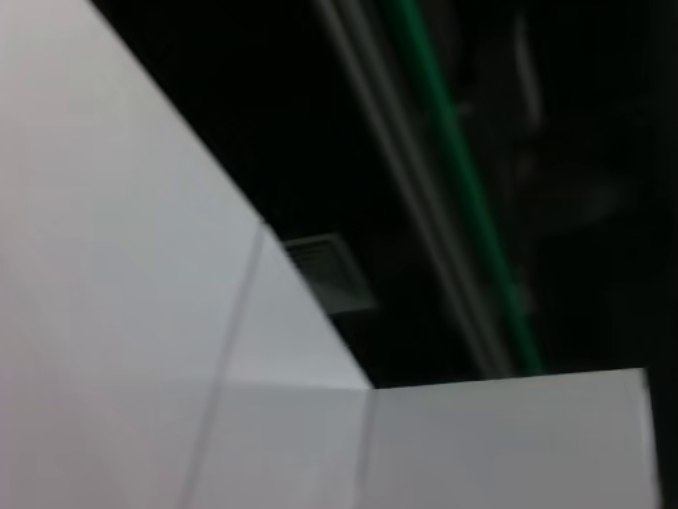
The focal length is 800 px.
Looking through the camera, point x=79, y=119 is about 0.72 m away.
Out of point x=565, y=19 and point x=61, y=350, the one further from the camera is point x=565, y=19.
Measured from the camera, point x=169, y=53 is 2.73 m away.
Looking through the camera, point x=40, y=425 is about 0.62 m away.
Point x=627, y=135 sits 2.97 m from the camera.
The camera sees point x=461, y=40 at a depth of 2.68 m.
